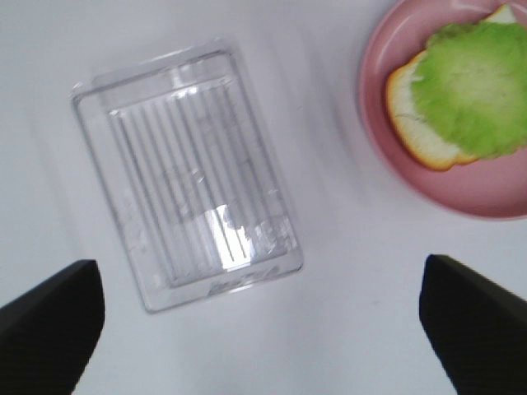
I need to know whether the pink plate at 483,188 is less than 14 cm from the hand's fingertips. Return a boolean. false
